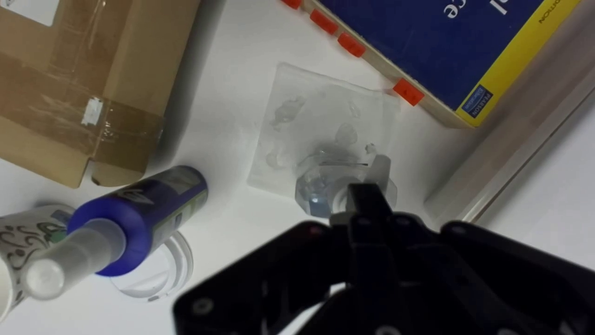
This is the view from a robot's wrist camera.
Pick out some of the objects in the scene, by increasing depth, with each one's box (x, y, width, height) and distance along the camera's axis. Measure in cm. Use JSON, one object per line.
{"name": "blue spray bottle", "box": [22, 166, 186, 134], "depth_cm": 19.0}
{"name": "cardboard box", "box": [0, 0, 199, 188], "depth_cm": 26.6}
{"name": "cardboard box", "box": [302, 0, 278, 128], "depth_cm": 28.6}
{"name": "translucent plastic sheet", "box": [248, 64, 152, 134], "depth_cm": 32.4}
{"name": "white plastic lid", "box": [110, 232, 83, 70], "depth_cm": 33.1}

